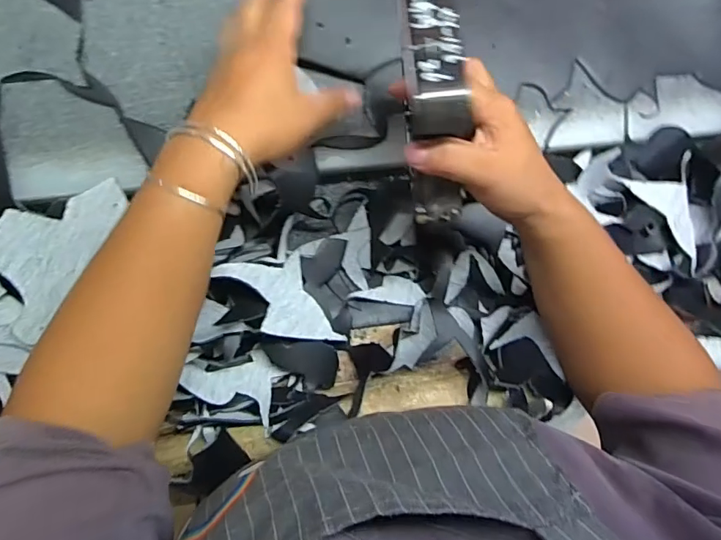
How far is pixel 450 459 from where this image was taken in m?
0.27

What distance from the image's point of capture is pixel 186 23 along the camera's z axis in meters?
0.40

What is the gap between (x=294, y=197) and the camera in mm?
415

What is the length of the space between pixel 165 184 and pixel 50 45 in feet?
0.63

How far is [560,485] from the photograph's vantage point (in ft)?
0.80

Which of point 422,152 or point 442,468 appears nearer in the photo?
point 442,468

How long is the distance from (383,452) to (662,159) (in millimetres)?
422

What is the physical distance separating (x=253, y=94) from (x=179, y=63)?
122 mm

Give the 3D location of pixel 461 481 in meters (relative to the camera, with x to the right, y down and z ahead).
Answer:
(0.053, 0.110, 0.255)

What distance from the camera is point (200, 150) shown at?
0.30m

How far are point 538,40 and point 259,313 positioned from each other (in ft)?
1.15

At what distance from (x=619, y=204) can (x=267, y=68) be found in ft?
1.12

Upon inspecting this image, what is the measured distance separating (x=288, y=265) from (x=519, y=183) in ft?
0.67

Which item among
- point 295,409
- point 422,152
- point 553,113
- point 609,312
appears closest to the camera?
point 422,152

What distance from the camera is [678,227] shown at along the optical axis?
481mm

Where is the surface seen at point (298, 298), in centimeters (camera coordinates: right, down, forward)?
(-5.3, 2.5, 42.0)

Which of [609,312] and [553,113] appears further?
[553,113]

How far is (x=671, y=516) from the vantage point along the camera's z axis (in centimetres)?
23.3

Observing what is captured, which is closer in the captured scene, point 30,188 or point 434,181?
point 434,181

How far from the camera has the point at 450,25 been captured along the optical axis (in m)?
0.30

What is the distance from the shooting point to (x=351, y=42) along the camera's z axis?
41.2 cm

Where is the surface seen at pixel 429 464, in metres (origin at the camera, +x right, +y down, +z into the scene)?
(0.038, 0.106, 0.267)

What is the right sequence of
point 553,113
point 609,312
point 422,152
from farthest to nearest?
point 553,113 → point 609,312 → point 422,152
